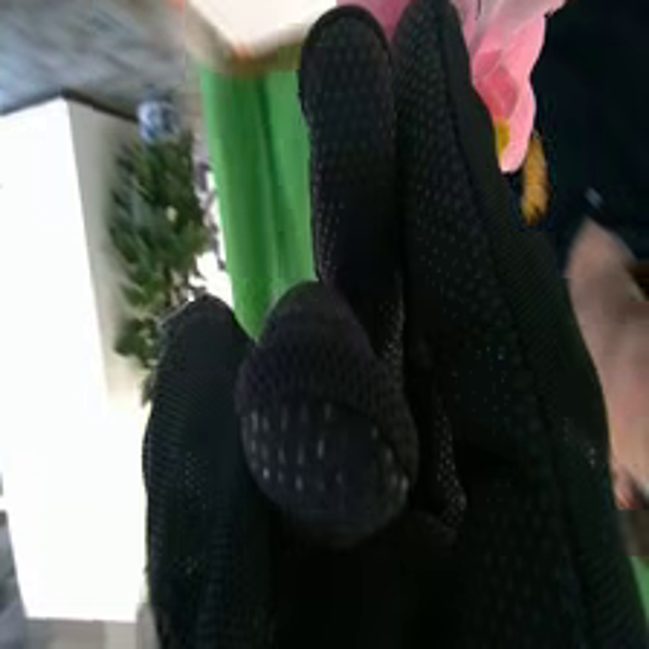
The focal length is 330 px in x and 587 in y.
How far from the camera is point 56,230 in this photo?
93.26 inches

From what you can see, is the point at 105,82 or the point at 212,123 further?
the point at 105,82

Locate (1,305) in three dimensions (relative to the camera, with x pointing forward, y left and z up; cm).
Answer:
(244.3, 244.9, 7.2)

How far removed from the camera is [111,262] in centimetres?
256.1

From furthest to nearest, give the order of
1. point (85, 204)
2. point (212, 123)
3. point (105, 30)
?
1. point (85, 204)
2. point (105, 30)
3. point (212, 123)

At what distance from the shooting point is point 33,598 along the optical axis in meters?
2.69

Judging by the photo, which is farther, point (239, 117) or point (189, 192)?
point (189, 192)

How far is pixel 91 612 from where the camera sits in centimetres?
267.2

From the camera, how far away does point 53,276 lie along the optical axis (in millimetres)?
2404

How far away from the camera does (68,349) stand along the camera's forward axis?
2456mm

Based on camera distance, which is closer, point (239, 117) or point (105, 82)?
point (239, 117)

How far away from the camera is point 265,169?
4.511 ft

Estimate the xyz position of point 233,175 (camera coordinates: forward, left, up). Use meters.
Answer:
(1.300, 0.376, 0.330)

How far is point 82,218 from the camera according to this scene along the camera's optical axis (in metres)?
2.35

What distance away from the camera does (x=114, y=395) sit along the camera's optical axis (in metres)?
2.58

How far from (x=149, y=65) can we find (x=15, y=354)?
1.68m

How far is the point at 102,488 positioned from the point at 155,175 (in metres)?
1.44

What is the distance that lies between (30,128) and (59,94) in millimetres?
303

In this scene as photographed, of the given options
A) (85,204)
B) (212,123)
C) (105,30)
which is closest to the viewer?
(212,123)

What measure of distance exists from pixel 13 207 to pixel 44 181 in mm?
275

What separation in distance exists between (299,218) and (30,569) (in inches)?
117.81

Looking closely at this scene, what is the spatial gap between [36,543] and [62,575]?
24.8 cm

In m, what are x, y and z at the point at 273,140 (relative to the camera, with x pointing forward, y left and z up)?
(1.347, 0.222, 0.422)
